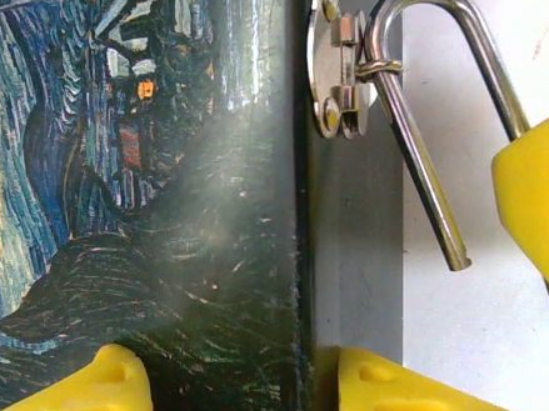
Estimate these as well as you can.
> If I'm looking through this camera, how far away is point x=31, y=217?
8.5 centimeters.
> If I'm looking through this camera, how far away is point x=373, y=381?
8.0 centimeters.
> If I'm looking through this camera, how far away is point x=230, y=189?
6.9 centimeters.
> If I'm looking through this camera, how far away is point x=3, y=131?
8.4 centimeters.
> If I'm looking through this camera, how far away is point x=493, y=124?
12.4 centimeters.
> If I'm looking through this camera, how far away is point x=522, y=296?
12.7 centimeters.
